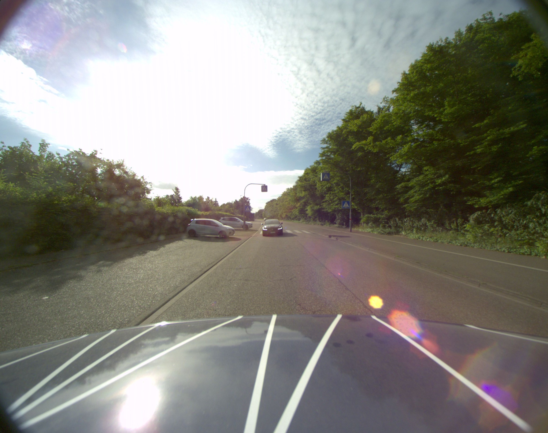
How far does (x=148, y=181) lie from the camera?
837 inches

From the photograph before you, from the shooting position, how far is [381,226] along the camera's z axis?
50.7 feet

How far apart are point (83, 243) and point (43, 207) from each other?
7.08 feet

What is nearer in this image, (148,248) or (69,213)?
(69,213)

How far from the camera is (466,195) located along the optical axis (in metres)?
12.6

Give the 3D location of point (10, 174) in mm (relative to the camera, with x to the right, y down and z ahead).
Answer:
(-15894, -2616, 11558)

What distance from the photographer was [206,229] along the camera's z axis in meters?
15.4

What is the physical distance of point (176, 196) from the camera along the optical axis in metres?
76.3

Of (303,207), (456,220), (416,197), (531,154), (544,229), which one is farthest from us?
(303,207)

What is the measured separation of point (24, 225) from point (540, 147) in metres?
21.2

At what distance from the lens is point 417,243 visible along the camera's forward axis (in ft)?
36.0

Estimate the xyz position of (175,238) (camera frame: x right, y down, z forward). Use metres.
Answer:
(-7.63, 1.51, 14.72)

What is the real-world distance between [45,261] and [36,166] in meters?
8.77

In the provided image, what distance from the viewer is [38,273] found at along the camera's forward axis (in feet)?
18.6

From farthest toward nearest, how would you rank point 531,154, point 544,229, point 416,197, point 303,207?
point 303,207 → point 416,197 → point 531,154 → point 544,229

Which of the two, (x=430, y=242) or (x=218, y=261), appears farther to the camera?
(x=430, y=242)

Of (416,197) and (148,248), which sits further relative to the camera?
(416,197)

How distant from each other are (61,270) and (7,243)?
7.47 ft

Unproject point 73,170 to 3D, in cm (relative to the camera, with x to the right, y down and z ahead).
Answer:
(-1655, -398, 1581)

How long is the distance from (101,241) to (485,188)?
19721 millimetres

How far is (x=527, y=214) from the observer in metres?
8.17

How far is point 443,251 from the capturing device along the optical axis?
8.67 metres

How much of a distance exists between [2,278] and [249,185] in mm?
21087
